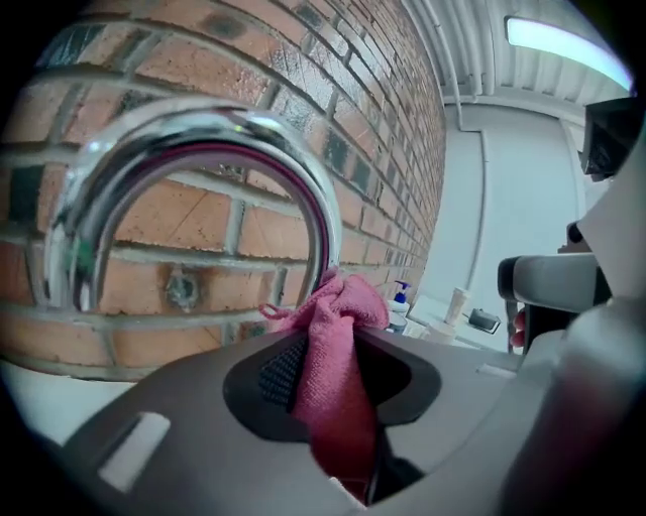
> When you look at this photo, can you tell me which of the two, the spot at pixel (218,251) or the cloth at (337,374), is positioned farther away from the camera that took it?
The spot at pixel (218,251)
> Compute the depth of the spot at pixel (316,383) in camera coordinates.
7.4 cm
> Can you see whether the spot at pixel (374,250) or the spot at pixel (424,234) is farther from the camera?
The spot at pixel (424,234)
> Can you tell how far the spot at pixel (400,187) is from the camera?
38.5 cm
